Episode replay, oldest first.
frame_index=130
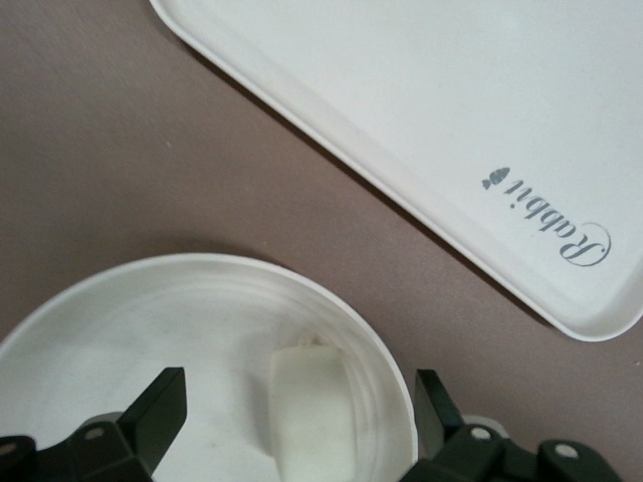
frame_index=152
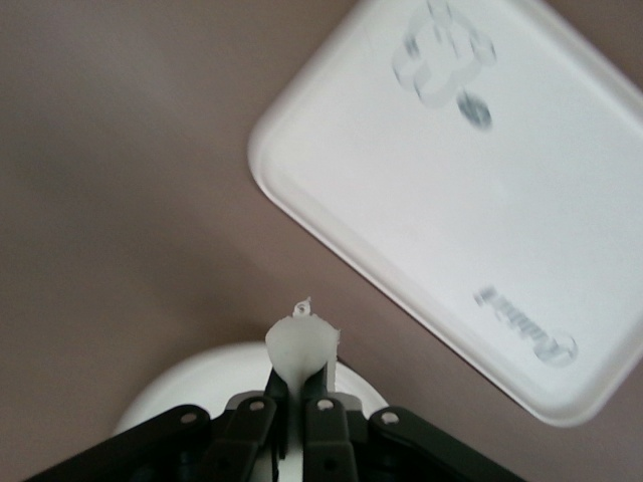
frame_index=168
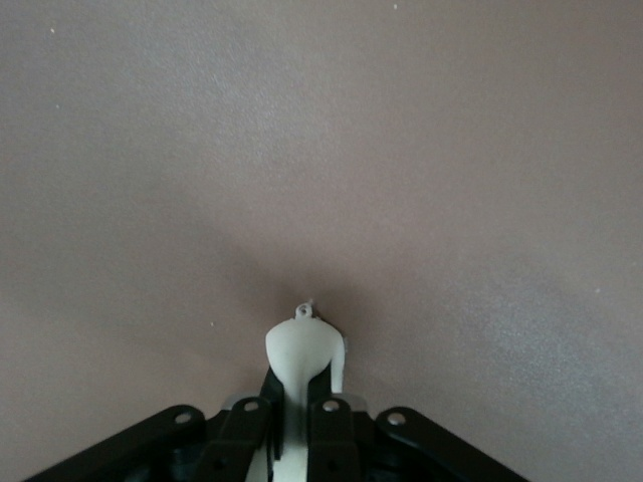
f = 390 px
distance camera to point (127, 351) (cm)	17
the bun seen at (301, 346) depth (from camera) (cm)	14
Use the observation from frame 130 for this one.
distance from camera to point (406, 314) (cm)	20
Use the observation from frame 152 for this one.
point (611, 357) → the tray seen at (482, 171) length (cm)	17
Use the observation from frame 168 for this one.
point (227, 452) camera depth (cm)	9
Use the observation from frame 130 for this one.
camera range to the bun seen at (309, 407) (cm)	17
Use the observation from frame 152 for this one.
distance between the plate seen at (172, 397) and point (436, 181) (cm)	23
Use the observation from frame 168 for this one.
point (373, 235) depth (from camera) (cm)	16
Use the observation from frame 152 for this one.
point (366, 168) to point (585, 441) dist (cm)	26
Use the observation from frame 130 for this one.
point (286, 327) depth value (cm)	19
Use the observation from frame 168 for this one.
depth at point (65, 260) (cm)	16
